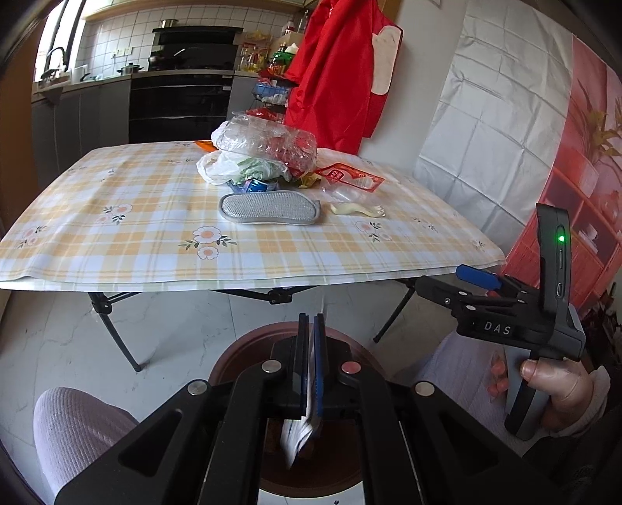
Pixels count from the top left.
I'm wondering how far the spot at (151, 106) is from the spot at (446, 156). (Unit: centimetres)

214.8 centimetres

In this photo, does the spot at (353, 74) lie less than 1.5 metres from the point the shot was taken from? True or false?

true

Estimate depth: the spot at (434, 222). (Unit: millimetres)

550 millimetres

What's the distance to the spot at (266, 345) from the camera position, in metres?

0.347 metres

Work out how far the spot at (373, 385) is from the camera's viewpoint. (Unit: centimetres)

6.8 centimetres

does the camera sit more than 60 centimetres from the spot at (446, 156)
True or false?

true

